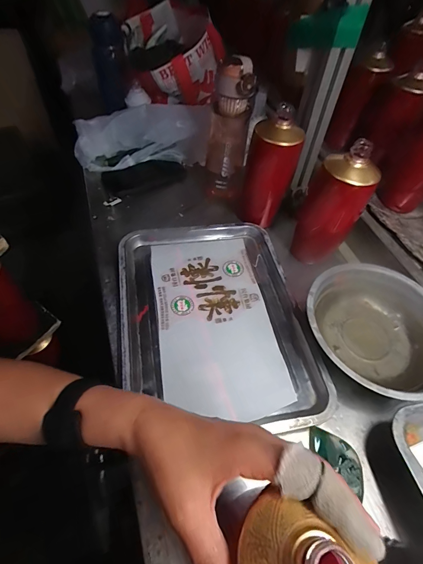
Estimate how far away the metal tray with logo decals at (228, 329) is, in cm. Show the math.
Opposite edges: (122, 386), (334, 386)
Real span ≈ 30.9 cm
Apparent span = 334 − 122 = 212 px
Focal length ≈ 310 px
Depth = focal length × real span ÷ apparent span = 310 × 30.9 ÷ 212 = 45.2 cm
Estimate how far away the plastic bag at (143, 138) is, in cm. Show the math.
Opposite edges: (76, 141), (209, 132)
Real span ≈ 27.8 cm
Apparent span = √((209 − 76)² + (141 − 132)²) = 133 px
Depth = focal length × real span ÷ apparent span = 310 × 27.8 ÷ 133 = 64.8 cm
